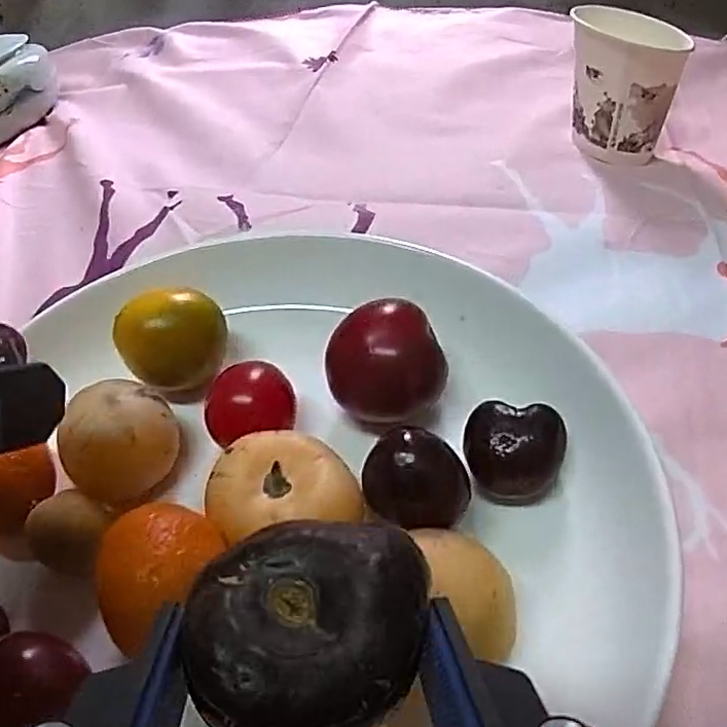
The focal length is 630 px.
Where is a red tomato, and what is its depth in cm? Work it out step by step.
Pixel: (252, 395)
Endpoints: (205, 412), (292, 388)
Apparent size = sqrt((292 - 205)^2 + (412 - 388)^2) = 90 px
Physical size: about 3.0 cm
Depth = focal length * physical size / apparent size = 630 * 3.0 / 90 = 21.0 cm
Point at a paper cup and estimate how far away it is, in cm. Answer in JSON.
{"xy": [628, 57], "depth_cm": 24.8}
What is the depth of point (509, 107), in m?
0.356
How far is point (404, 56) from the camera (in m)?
0.419
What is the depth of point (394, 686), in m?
0.100
